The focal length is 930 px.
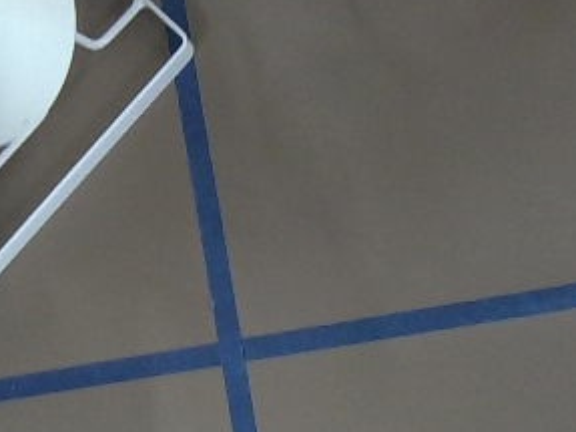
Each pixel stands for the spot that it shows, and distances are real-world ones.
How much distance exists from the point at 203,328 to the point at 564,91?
17.1cm

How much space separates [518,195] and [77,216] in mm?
180

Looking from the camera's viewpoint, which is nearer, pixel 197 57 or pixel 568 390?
pixel 568 390

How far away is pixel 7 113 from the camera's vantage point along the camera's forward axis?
0.30 m

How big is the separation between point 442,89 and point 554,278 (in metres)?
0.09

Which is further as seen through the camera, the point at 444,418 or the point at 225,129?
the point at 225,129

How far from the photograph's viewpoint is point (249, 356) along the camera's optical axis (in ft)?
1.23

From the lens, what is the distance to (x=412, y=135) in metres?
0.38

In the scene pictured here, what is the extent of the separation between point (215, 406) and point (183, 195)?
87 millimetres

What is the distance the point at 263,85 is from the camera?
0.39 meters

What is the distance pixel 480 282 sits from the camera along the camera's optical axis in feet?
1.21

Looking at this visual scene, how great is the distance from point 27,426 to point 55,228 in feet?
0.28

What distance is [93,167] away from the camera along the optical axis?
0.39m

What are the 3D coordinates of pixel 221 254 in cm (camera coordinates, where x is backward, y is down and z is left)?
(-38.1, 1.6, 2.7)

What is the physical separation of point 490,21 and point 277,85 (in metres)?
0.09

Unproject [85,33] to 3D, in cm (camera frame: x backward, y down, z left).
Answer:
(-39.8, -7.7, 8.6)

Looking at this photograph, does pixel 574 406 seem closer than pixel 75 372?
Yes

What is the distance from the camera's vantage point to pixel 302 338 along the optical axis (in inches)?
14.70

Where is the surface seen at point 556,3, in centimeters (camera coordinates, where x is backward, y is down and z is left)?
(-37.7, -8.3, -10.5)

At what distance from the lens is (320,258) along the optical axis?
37.6 centimetres

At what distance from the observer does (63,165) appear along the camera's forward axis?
393 millimetres
